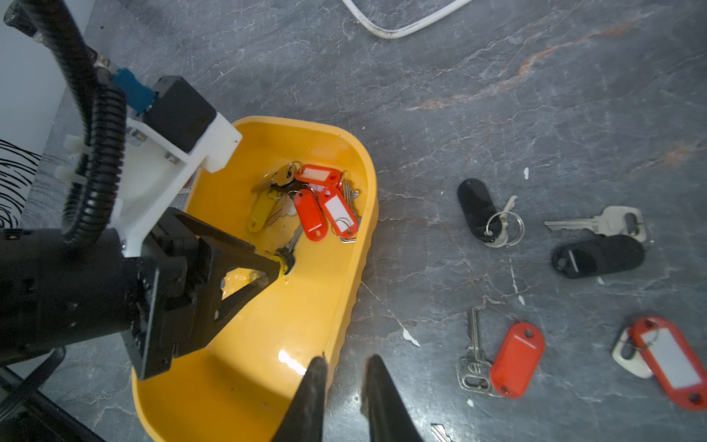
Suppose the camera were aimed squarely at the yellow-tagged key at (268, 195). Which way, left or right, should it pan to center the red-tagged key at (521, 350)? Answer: right
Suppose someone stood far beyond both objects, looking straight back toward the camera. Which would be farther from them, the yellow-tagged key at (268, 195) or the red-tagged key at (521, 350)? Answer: the red-tagged key
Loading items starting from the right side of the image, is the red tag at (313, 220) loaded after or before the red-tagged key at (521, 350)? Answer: after
